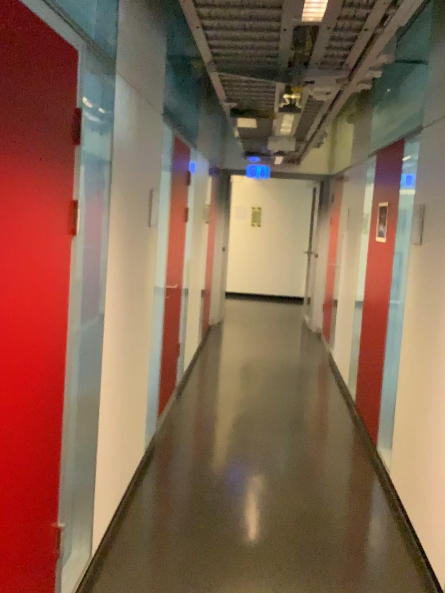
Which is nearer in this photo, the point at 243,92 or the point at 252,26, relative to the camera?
the point at 252,26

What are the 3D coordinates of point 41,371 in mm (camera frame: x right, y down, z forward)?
(-557, 229, 2062)

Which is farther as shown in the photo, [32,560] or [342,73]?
[342,73]

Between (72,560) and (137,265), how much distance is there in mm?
1458

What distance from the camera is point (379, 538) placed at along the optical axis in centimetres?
342

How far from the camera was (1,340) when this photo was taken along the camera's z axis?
1.69 metres

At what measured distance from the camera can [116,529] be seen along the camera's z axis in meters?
3.33

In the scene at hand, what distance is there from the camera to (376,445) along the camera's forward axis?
455 cm

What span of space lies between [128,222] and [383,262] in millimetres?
2165

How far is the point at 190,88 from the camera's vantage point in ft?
13.7

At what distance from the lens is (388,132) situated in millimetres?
4541

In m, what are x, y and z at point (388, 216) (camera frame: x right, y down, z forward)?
(1.14, -0.55, 4.53)

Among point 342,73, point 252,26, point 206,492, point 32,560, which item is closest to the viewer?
point 32,560

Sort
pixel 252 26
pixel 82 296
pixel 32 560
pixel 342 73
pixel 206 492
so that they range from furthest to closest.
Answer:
pixel 206 492
pixel 342 73
pixel 82 296
pixel 252 26
pixel 32 560

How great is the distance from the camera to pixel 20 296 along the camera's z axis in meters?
1.81

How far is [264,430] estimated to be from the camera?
4.91m

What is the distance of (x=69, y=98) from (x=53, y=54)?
20 cm

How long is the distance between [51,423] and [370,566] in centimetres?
176

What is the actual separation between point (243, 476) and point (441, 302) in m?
1.71

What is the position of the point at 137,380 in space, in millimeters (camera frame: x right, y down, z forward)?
(-480, 475, 3798)

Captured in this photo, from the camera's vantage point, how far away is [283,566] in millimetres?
3112

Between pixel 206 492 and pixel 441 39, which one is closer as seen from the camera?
pixel 441 39

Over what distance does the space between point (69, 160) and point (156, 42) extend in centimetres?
144
